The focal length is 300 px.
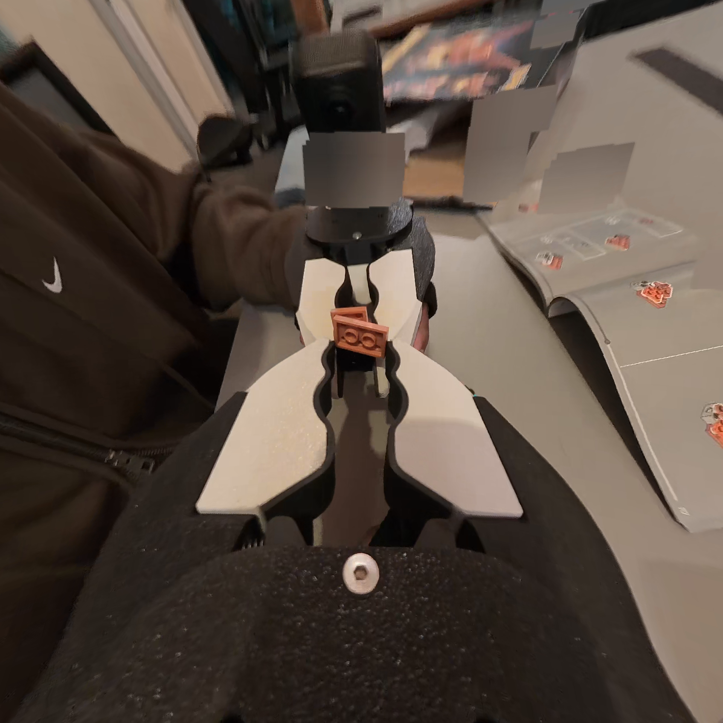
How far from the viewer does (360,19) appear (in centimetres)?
135.0

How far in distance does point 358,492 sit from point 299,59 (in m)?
0.258

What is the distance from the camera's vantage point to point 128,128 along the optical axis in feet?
6.960

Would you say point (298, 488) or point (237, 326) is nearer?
point (298, 488)

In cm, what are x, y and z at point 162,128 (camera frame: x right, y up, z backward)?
(-158.7, 185.1, -241.4)

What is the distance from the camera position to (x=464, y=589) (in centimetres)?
4.8

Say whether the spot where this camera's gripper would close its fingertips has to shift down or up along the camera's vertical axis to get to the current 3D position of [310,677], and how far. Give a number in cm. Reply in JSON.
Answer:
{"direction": "down", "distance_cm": 5.0}

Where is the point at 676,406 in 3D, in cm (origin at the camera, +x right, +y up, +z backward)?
(19.9, -2.9, -19.2)

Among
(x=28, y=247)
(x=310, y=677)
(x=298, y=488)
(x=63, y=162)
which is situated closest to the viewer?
(x=310, y=677)

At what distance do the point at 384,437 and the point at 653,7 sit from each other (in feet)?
8.153

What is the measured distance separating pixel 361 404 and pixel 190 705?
0.229m

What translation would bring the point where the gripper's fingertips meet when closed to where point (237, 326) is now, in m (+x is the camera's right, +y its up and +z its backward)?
(-0.159, 0.036, -0.244)

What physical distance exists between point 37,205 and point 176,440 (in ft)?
0.657

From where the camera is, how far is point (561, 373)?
0.238 meters

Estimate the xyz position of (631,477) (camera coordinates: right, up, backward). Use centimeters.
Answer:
(17.3, -7.4, -19.4)

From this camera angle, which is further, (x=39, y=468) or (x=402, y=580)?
(x=39, y=468)

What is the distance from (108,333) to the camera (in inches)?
8.91

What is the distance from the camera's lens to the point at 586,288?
0.248 m

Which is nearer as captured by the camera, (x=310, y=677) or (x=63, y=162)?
(x=310, y=677)

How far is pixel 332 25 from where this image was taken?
1.457 meters

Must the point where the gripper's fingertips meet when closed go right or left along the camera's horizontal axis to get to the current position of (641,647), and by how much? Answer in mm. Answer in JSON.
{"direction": "right", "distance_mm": 43}

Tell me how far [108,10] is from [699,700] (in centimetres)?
357.4

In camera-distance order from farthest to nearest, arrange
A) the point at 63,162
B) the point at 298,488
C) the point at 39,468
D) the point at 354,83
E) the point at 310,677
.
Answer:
the point at 63,162, the point at 39,468, the point at 354,83, the point at 298,488, the point at 310,677

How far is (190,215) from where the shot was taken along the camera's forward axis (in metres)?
0.326

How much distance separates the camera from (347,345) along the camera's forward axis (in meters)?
0.136

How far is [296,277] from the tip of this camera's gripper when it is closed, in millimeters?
72

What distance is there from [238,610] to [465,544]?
0.145 feet
